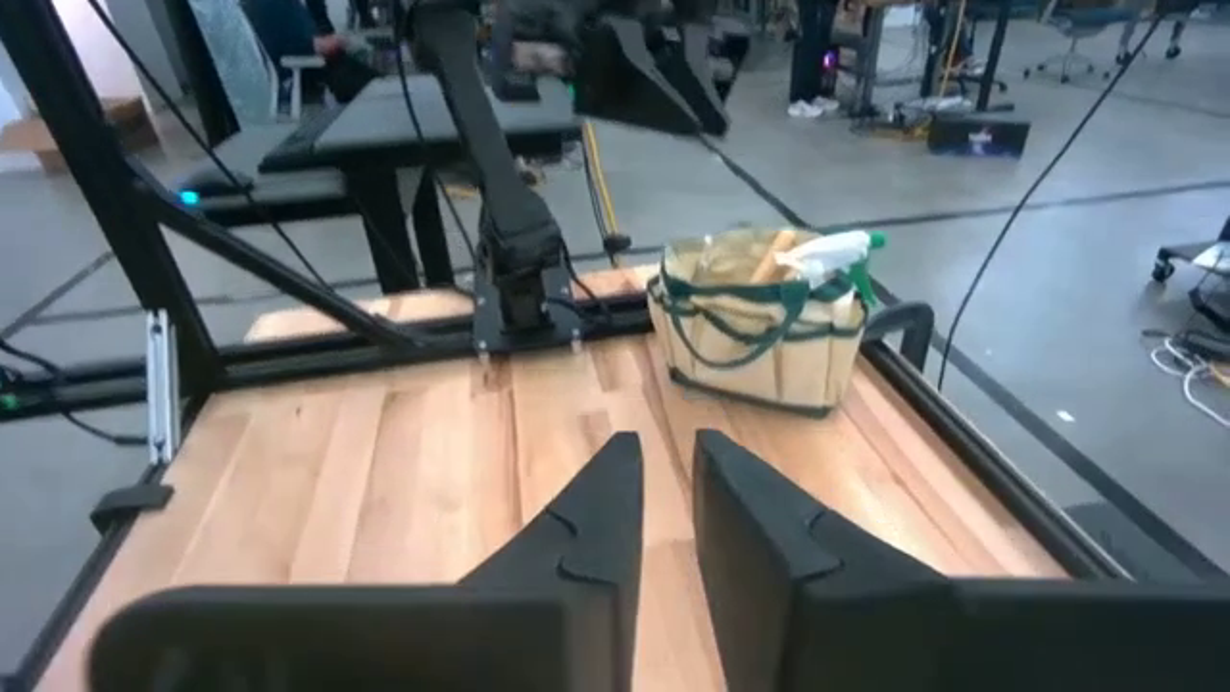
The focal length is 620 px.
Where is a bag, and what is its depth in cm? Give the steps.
Position in the image: (758, 339)
Edges: (647, 288), (859, 338)
Size in pixels = sqrt((859 - 647)^2 + (338 - 288)^2) = 218 px
True size ≈ 20.4 cm
Distance = focal length * true size / size in pixels = 620 * 20.4 / 218 = 58.0 cm
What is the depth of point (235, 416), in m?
0.655
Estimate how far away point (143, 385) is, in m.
0.685
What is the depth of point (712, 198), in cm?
356.2
